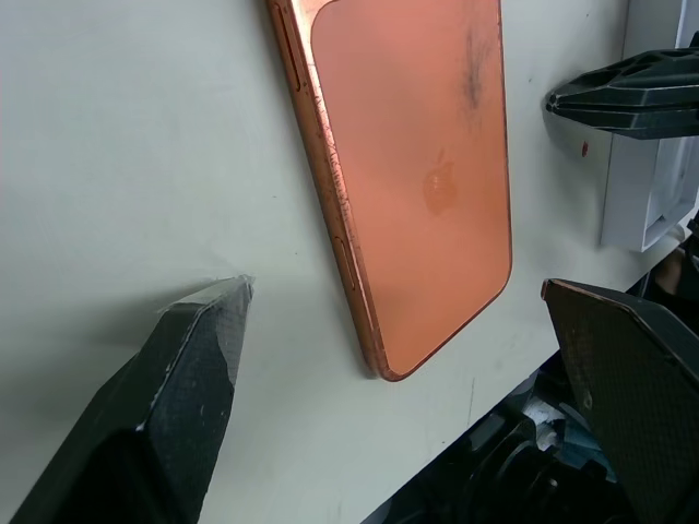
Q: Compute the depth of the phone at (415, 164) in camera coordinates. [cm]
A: Along the camera's viewing axis, the phone at (415, 164) is 12.1 cm out.
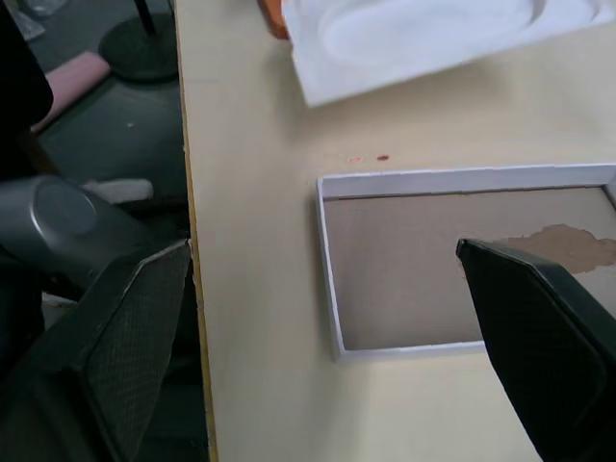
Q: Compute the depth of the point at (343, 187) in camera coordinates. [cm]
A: Along the camera's viewing axis, the point at (343, 187) is 22.5 cm out.
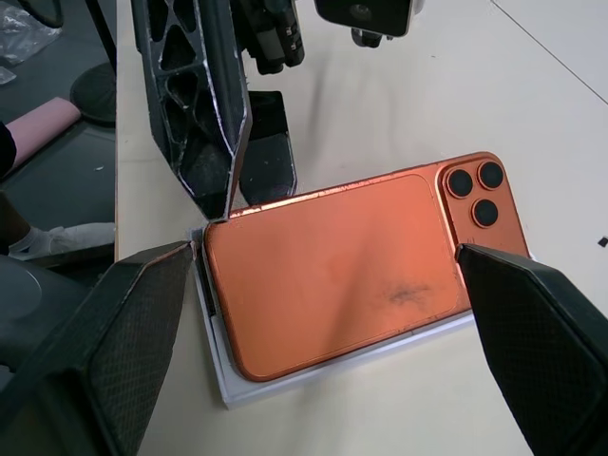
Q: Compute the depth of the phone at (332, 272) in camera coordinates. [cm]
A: Along the camera's viewing axis, the phone at (332, 272) is 15.8 cm out.
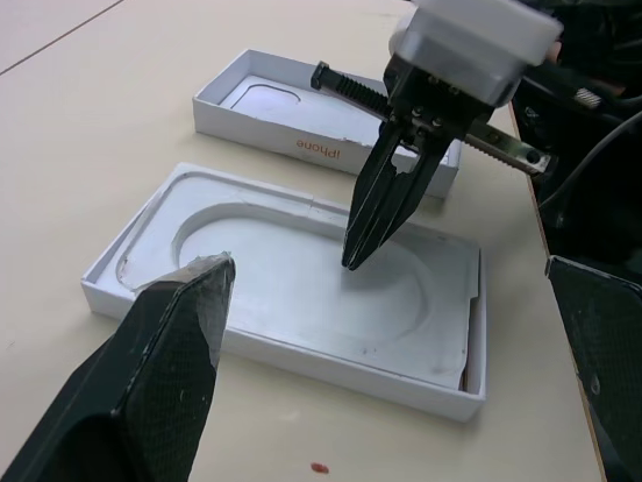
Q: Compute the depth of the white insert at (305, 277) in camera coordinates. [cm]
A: Along the camera's viewing axis, the white insert at (305, 277) is 23.9 cm out.
